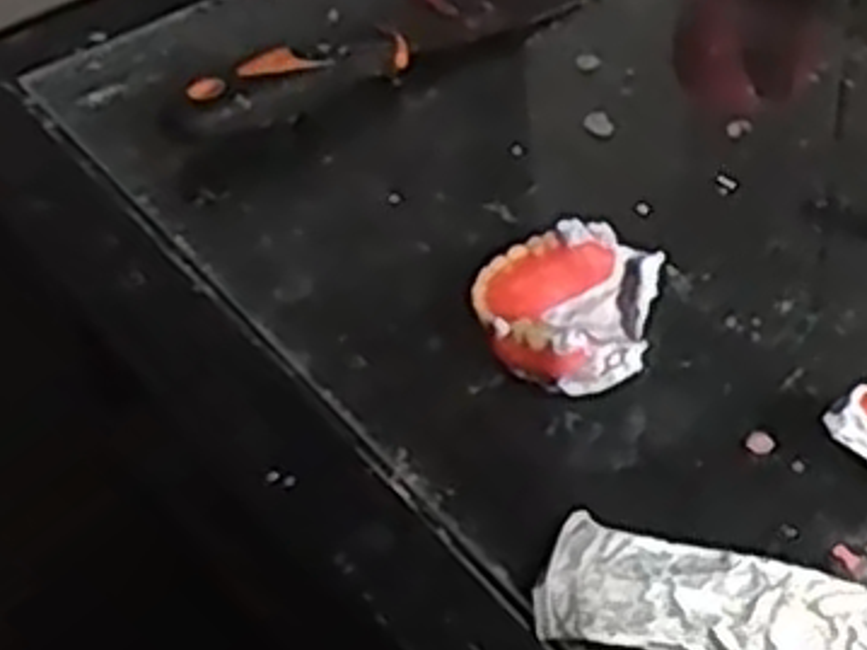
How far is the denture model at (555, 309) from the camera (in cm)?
51.4
